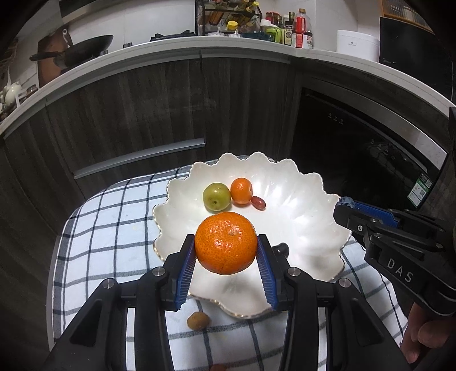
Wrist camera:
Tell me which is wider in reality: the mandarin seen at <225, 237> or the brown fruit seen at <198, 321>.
The mandarin.

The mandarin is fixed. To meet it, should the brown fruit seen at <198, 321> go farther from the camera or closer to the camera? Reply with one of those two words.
Closer.

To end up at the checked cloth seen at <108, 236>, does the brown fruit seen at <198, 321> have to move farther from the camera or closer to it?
Farther.

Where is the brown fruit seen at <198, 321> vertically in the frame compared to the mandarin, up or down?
Down.

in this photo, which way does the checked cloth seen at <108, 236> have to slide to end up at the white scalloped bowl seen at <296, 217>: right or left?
Right.

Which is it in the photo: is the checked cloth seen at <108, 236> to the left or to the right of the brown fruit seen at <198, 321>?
Left.

